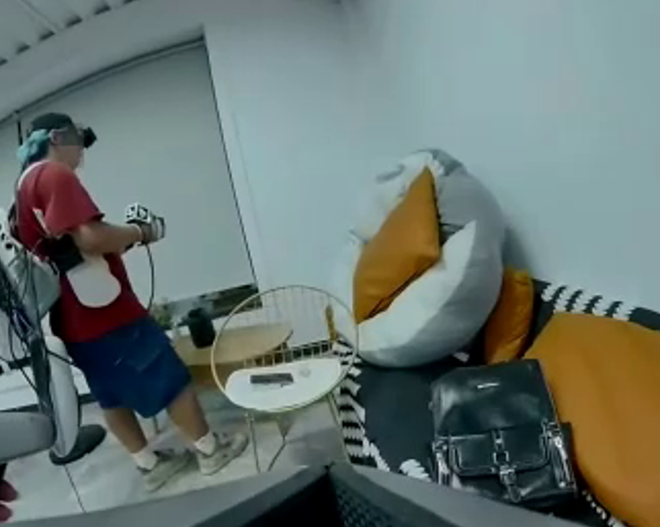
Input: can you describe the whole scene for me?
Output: a person in a red shirt, blue shorts and a cap stands on the left, wearing gear on their head and hands. near the middle is a round-backed wire chair with a couple of small items on its white seat, next to a wooden table. on the right there's a big grey and white bean bag, some orange cushions and a black bag on a black and white patterned surface.
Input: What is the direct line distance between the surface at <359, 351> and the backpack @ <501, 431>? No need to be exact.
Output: Approx. 2ft.
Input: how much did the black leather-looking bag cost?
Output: i can't tell the price of the bag from a photo.
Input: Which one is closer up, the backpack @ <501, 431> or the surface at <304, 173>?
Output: The backpack @ <501, 431>.
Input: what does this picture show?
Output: it shows a person wearing headgear and hand-worn equipment in a room with a wire chair, a bean bag, orange cushions and a black bag.
